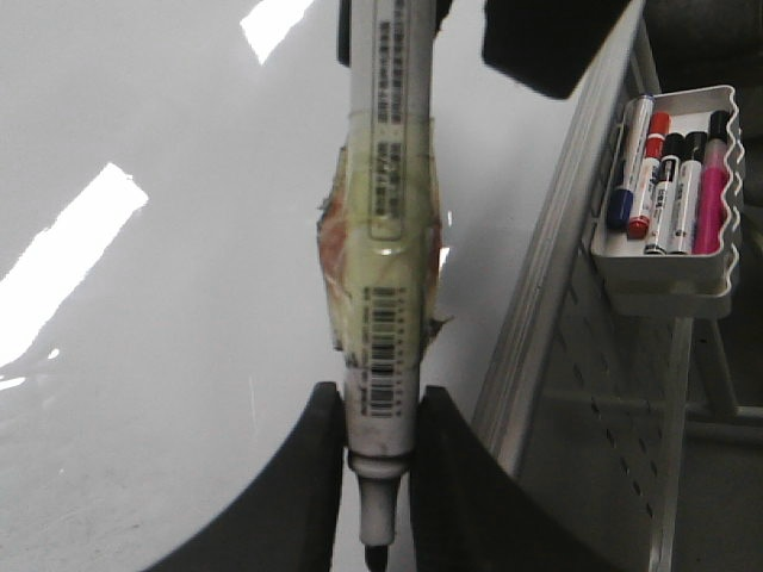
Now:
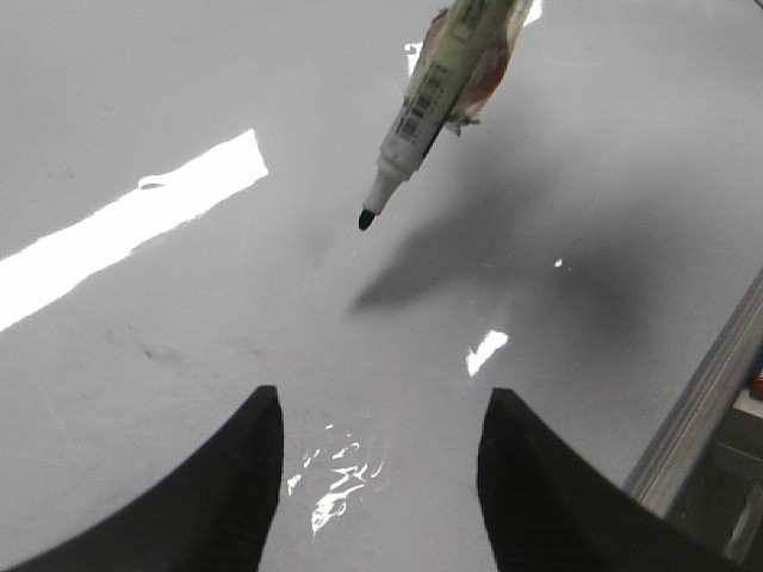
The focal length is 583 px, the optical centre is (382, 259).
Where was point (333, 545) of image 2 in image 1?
out of view
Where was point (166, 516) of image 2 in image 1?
on the gripper
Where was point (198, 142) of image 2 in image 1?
out of view
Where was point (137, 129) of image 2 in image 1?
out of view
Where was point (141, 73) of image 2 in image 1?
out of view
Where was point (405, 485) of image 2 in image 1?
hidden
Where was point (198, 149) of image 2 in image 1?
out of view
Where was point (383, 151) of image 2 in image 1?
moved
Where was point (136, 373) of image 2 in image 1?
out of view
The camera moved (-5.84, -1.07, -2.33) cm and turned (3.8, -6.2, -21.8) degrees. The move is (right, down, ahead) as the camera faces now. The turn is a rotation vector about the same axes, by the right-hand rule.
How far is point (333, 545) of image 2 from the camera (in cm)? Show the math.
Same point in image 1: out of view, so can't triangulate
Depth by eye ≈ 18.3 cm
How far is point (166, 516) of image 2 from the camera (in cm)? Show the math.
Same point in image 1: it moves with the camera, so can't triangulate
Depth by eye ≈ 6.9 cm
